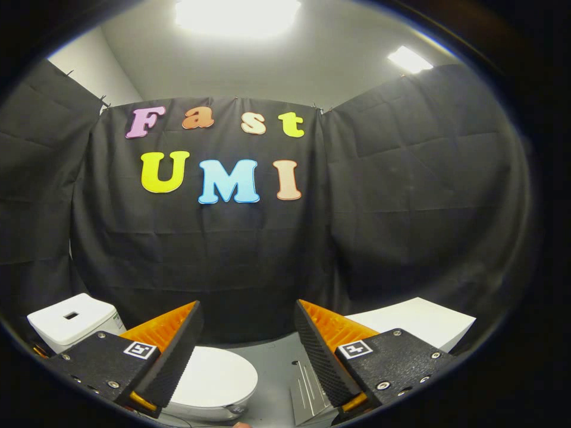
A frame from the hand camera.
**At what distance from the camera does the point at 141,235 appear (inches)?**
35.0in

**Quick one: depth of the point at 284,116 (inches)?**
55.9in

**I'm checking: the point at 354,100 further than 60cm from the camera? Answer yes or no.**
Yes

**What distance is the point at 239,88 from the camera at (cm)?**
231.9cm

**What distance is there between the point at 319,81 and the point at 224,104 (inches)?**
73.2in

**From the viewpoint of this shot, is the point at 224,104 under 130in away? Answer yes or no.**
Yes

